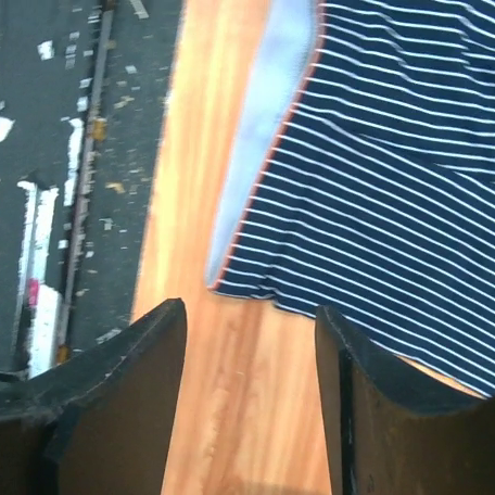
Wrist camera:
**How deep is the striped underwear at (481,157) relative to the fingertips, in the gripper's pointing direction (centimetres)? Leave out the unit.**
11.7

**Could you work out how far sideways the hand must move to line up with the striped underwear at (481,157) (centimetres)? Leave out the unit. Use signs: + is left.**
-11.9

